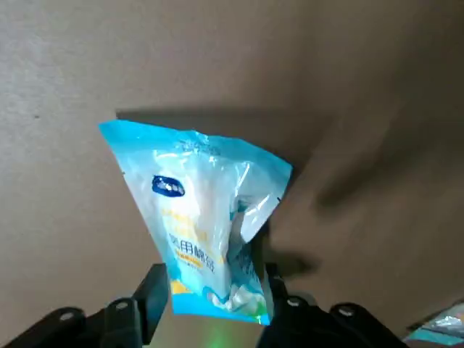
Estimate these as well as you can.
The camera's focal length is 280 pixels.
Query: What's the horizontal offset of the packet at pixel 206,218 from the tool tip in this view?
Result: Something like 7 millimetres left.
Query: In this wrist-cam shot, should you move up or down to point straight at the packet at pixel 206,218?
Result: Direction: up.
Query: How much distance separates the camera from the packet at pixel 206,218?
Result: 162 millimetres from the camera.
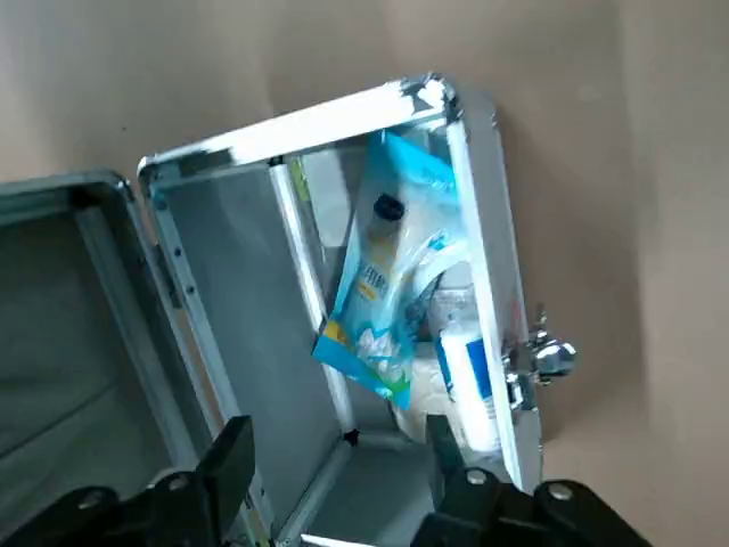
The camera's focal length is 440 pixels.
Query: What's the horizontal offset of the swabs at pixel 393,302 from the tool tip in this view?
Result: Something like 26 millimetres right.
Query: In this wrist-cam shot, should you move up or down to point straight at the swabs at pixel 393,302?
Result: Direction: up.
Query: How much distance separates the camera from the swabs at pixel 393,302?
Result: 291 millimetres from the camera.
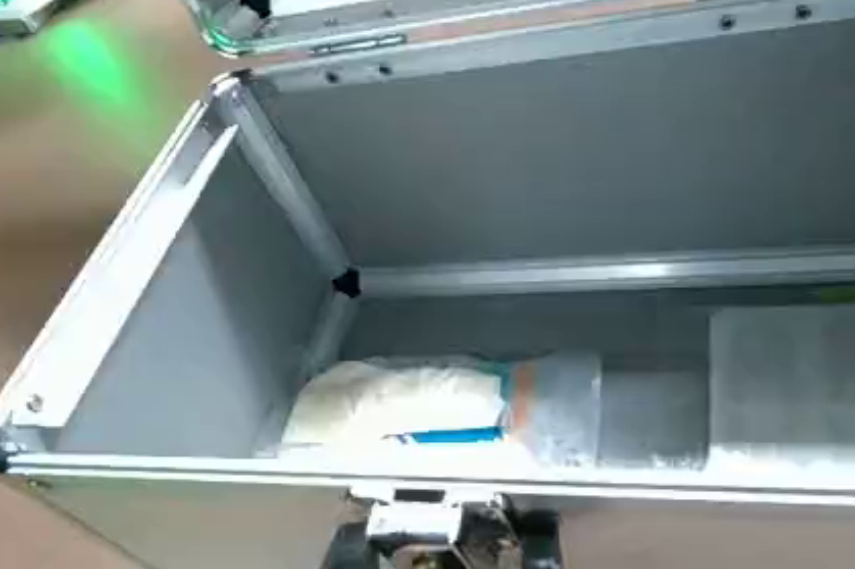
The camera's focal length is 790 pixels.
Query: What's the horizontal offset of the white packet at pixel 394,400 from the tool tip in this view?
Result: Something like 30 millimetres left.
Query: In this wrist-cam shot, should you move up or down to point straight at the metal latch at pixel 435,519?
Result: Direction: up.
Query: How much distance separates the camera from the white packet at pixel 394,400?
Result: 295 millimetres from the camera.
